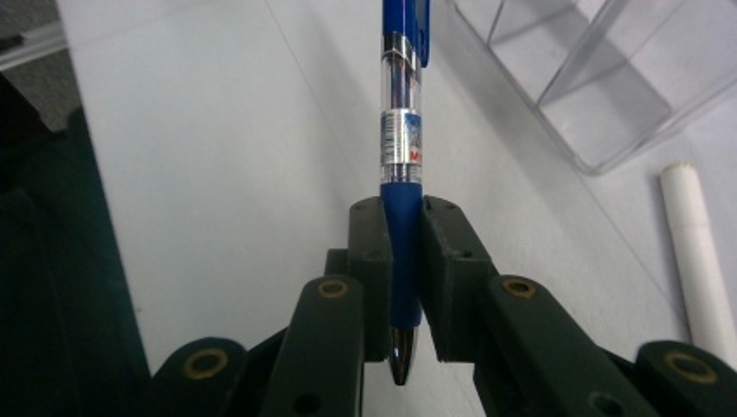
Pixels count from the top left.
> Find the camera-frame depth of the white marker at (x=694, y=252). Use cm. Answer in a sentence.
The depth of the white marker at (x=694, y=252) is 14.9 cm.
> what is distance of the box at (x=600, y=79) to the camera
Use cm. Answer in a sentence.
Relative to the camera, the box at (x=600, y=79) sits at a depth of 18.7 cm.
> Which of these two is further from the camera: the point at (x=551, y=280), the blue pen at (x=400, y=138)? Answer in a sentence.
For the point at (x=551, y=280) versus the blue pen at (x=400, y=138), the deeper object is the point at (x=551, y=280).
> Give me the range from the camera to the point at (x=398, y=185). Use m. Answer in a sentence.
Looking through the camera, the point at (x=398, y=185) is about 0.088 m away.
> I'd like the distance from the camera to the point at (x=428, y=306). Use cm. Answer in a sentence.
The point at (x=428, y=306) lies at roughly 8.4 cm from the camera.
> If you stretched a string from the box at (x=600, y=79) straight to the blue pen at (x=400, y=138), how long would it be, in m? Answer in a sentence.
The Euclidean distance from the box at (x=600, y=79) to the blue pen at (x=400, y=138) measures 0.155 m.
